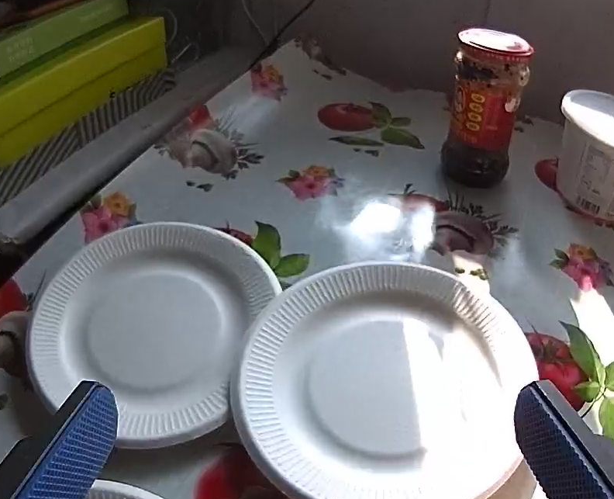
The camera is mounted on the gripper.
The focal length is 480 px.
Let me know the depth of the surface at (460, 199). Answer in a sentence.

The surface at (460, 199) is at a depth of 411 millimetres.

Depth comparison between the surface at (198, 46) and the surface at (341, 473): which is farther? Answer in a sentence.

Of the two, the surface at (198, 46) and the surface at (341, 473), the farther is the surface at (198, 46).

the depth at the surface at (440, 487)? Answer in a sentence.

The surface at (440, 487) appears at a camera distance of 224 millimetres.

For my depth test, please say which of the surface at (2, 428) and the surface at (583, 246) is the farther object. Answer in a sentence.

Between the surface at (2, 428) and the surface at (583, 246), the greater distance from the camera belongs to the surface at (583, 246).

